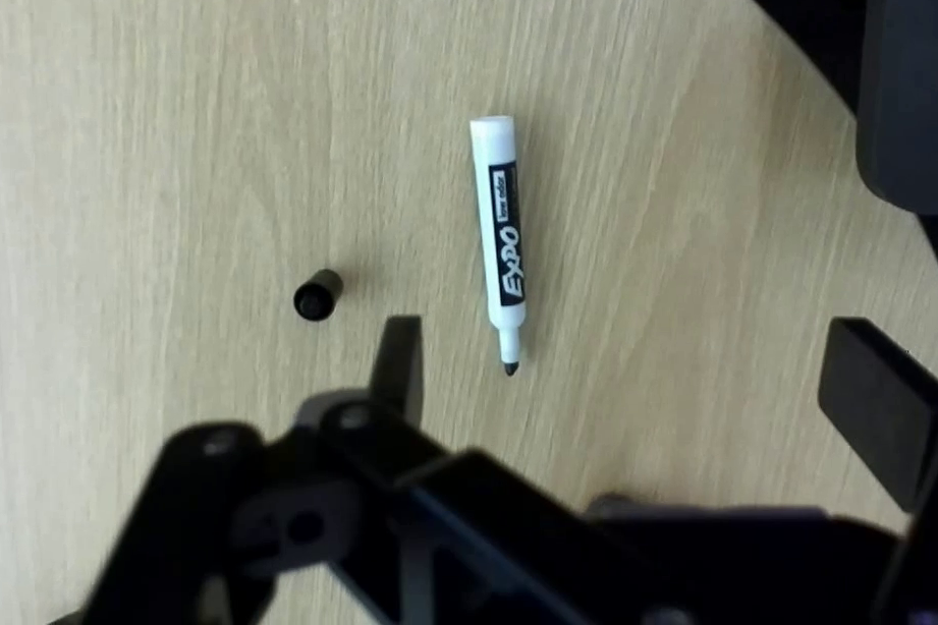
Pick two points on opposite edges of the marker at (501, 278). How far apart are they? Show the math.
Physical size ≈ 12.2 cm
Opposite edges: (491, 116), (508, 375)
Size in the image = √((508 − 491)² + (375 − 116)²) = 260 px
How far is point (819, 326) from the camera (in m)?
0.347
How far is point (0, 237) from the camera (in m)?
0.353
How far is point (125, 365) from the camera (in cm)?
37.1
